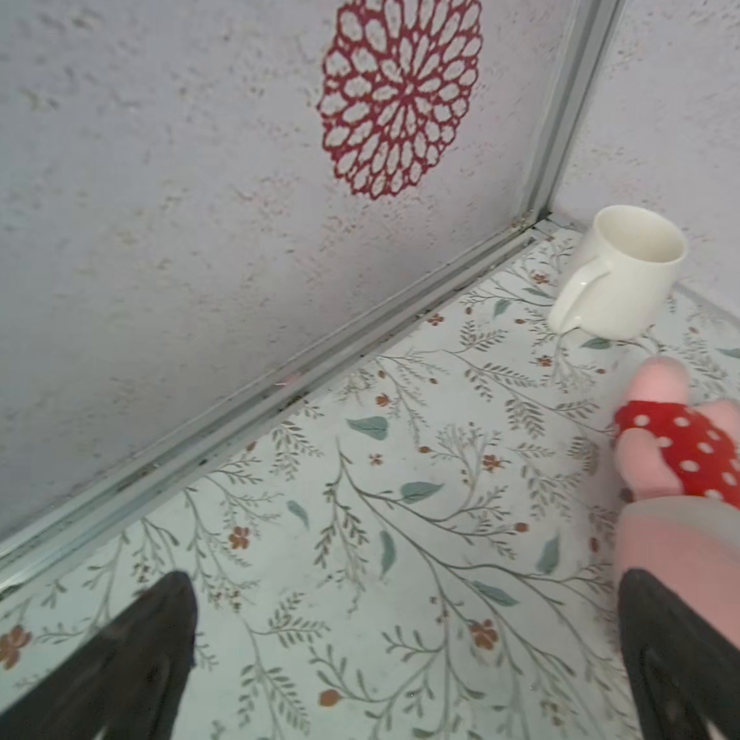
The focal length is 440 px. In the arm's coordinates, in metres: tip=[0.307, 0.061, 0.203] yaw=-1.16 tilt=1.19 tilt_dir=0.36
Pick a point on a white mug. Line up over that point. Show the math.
White mug: pixel (632, 287)
Going straight down, the gripper lands at: (380, 687)
Error right in the picture ~ 0.196 m
Error up in the picture ~ 0.250 m
Picture right, in the arm's axes = (cos(yaw), sin(yaw)) = (cos(-1.16), sin(-1.16)) = (0.399, -0.917)
Picture up, in the arm's axes = (-sin(yaw), cos(yaw)) = (0.917, 0.399)
Move = error right * picture right + error up * picture up = 0.196 * (0.399, -0.917) + 0.250 * (0.917, 0.399) = (0.307, -0.080) m
Goal = tip + move = (0.307, 0.061) + (0.307, -0.080) = (0.614, -0.019) m
Length of the move = sqrt(0.307**2 + (-0.080)**2) = 0.317 m
Already lined up (within 0.02 m)? 0.317 >= 0.02, so no
